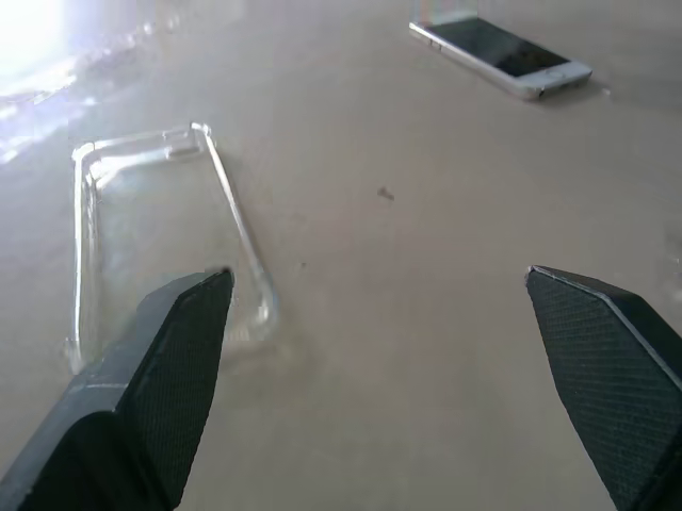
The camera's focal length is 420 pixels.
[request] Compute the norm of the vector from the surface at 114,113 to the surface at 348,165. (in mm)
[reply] 134 millimetres
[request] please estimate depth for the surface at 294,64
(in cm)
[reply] 27.1 centimetres
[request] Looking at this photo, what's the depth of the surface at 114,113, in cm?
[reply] 22.4 centimetres
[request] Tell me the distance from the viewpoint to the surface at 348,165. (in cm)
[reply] 19.4 centimetres
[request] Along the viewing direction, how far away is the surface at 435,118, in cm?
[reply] 22.5 centimetres
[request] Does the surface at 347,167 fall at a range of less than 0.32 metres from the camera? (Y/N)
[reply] Y
